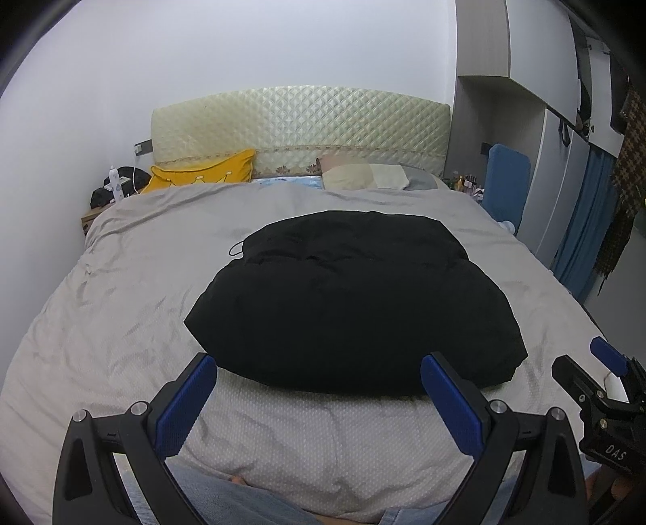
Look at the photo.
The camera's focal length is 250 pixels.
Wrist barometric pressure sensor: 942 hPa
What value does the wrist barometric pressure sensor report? 942 hPa
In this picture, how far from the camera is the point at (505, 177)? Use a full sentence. The image puts the point at (505, 177) at a depth of 91.2cm.
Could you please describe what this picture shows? A puffy black fabric item lies on a bed with a pale grey cover and a quilted headboard, while dark grippers with blue pads are visible in the foreground.
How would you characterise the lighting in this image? Bright and fairly even
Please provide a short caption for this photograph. Black padded item on a bed
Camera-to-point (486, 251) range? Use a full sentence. Looking through the camera, point (486, 251) is about 66.6cm away.
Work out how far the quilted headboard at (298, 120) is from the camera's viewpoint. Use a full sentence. The depth of the quilted headboard at (298, 120) is 109.7cm.
